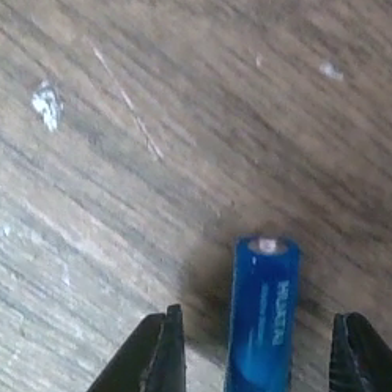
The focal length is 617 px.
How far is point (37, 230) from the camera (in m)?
0.10
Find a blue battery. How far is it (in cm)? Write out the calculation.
Position in the image: (260, 366)
Edge pixels: (227, 368), (290, 373)
Apparent size = √((290 − 227)² + (373 − 368)²) = 63 px
Actual size ≈ 1.0 cm
Depth = focal length × actual size / apparent size = 617 × 1.0 / 63 = 9.8 cm
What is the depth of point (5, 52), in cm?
9.9
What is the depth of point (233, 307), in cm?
9.7
